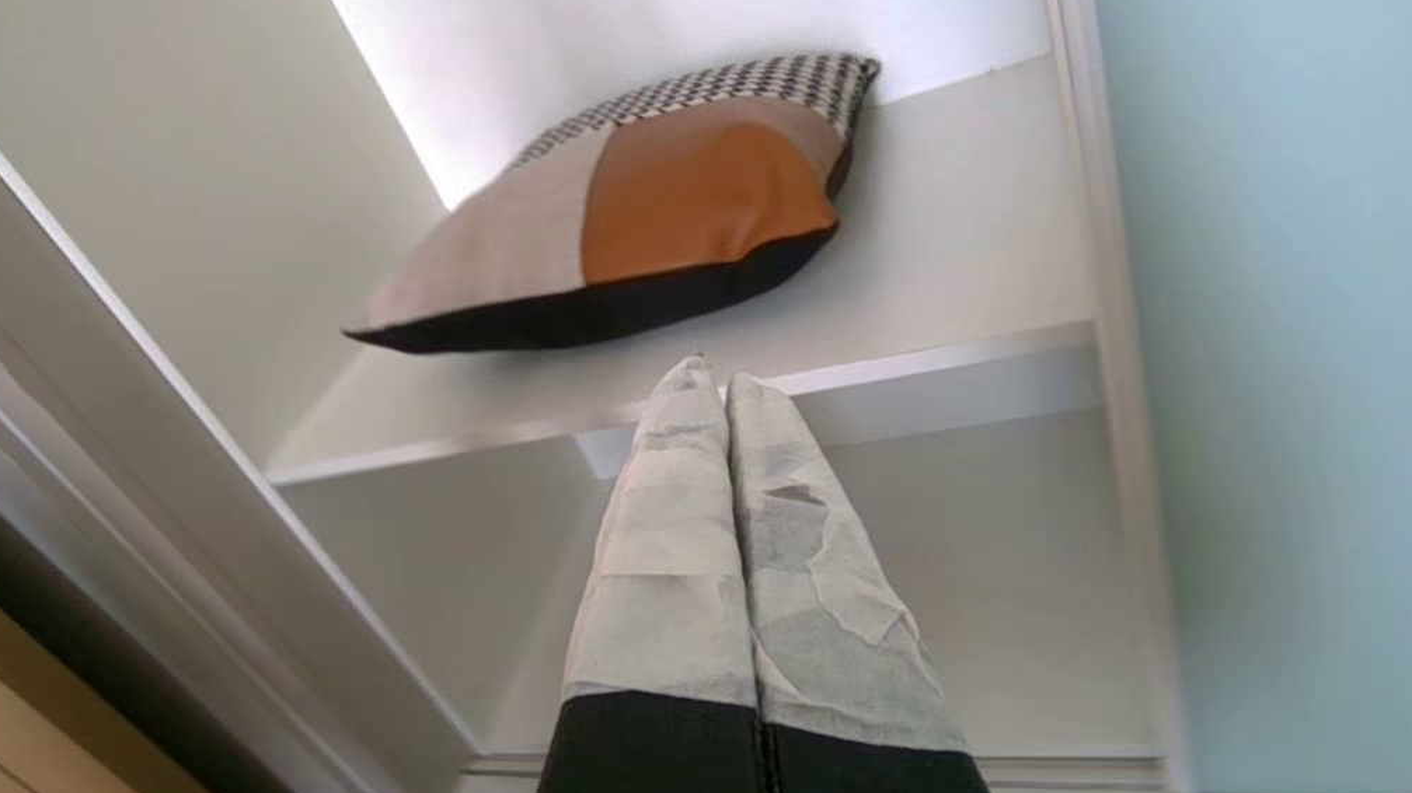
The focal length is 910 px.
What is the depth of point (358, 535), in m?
0.902
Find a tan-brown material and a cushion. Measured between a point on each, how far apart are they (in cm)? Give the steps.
Tan-brown material: pixel (708, 177), depth ≈ 61.5 cm
Cushion: pixel (659, 212), depth ≈ 62.4 cm
Gap in the image plane ≈ 4.0 cm
Depth gap = 62.4 − 61.5 = 0.9 cm
Straight-line distance = √(gap in the image plane² + depth gap²) = √(4.0² + 0.9²) = 4.1 cm
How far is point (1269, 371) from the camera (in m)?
0.449
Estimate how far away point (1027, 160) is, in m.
0.655
